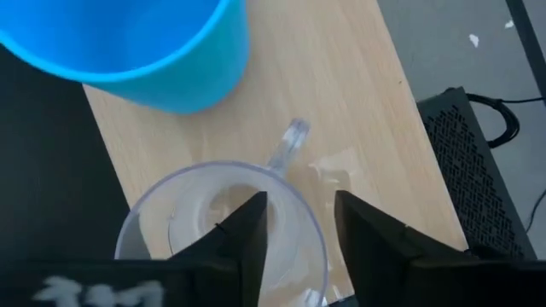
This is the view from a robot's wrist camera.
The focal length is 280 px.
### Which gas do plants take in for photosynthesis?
Carbon dioxide

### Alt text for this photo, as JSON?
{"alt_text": "A robot gripper reaching toward a clear cup with a handle, beside a blue cup on a light wooden surface"}

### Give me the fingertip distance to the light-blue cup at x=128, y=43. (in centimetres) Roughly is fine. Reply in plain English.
13 centimetres in a straight line.

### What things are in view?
Blue cup, clear cup with handle, black gripper fingers, wooden board, black perforated box, cable

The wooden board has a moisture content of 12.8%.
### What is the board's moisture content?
12.8%

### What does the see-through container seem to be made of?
Clear plastic

